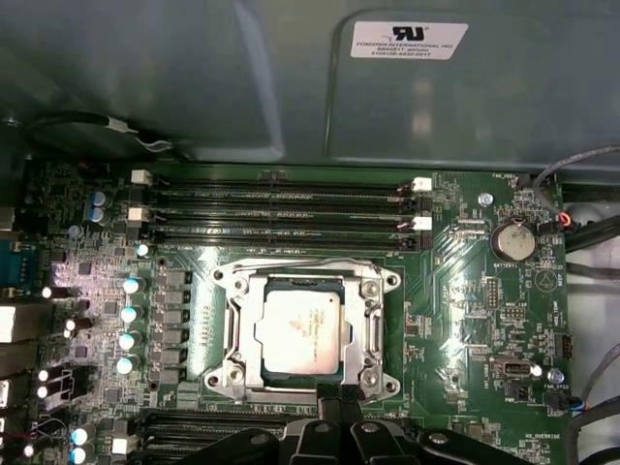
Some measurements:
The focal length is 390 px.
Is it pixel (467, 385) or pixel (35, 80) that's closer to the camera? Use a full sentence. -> Pixel (467, 385) and pixel (35, 80) differ in depth, and the closer of them is pixel (35, 80).
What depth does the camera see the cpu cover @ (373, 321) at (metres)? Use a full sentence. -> The camera sees the cpu cover @ (373, 321) at a depth of 0.200 m.
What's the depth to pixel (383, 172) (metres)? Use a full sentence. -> Looking through the camera, pixel (383, 172) is about 0.213 m away.
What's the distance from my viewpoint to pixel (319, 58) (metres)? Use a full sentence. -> The image puts pixel (319, 58) at a depth of 0.118 m.
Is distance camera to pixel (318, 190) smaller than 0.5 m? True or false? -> true
